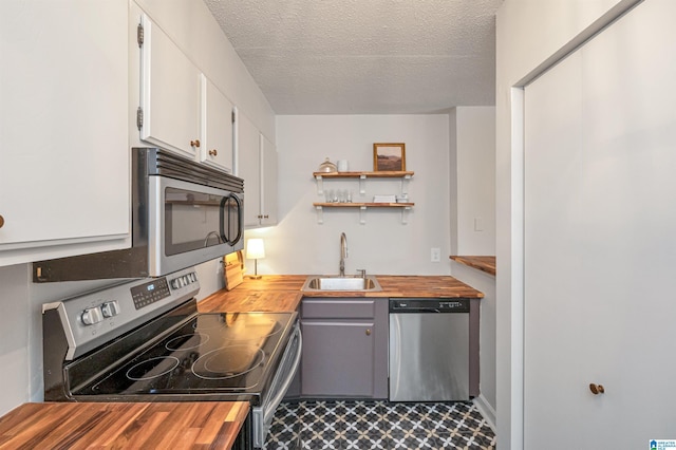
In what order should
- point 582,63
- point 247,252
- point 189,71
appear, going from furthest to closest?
point 247,252 > point 189,71 > point 582,63

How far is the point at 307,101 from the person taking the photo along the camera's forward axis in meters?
2.65

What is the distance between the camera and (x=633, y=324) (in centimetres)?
88

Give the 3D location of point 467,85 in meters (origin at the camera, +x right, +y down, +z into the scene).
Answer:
(0.98, -1.06, 2.31)

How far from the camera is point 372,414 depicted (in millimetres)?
2164

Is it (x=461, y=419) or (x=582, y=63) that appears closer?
(x=582, y=63)

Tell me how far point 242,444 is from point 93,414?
16.4 inches

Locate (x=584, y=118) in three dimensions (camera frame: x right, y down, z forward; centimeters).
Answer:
(84, -36, 105)

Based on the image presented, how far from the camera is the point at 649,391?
84cm

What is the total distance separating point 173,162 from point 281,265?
6.92 ft

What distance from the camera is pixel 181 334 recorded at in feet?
4.64

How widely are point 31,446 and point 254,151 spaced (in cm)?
175

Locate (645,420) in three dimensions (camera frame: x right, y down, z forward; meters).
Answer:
(0.85, 0.54, 0.85)

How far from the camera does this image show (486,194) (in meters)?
2.73

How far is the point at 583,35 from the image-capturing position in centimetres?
102

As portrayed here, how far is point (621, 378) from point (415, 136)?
2.42 m

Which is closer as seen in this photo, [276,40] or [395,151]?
[276,40]

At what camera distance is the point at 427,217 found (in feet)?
9.61

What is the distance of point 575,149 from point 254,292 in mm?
2020

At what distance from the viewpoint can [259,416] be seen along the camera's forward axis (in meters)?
0.92

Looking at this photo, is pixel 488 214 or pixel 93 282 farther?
pixel 488 214

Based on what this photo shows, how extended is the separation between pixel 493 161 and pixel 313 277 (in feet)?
6.38

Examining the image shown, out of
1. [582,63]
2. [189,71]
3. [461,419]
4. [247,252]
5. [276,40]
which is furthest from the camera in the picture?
[247,252]
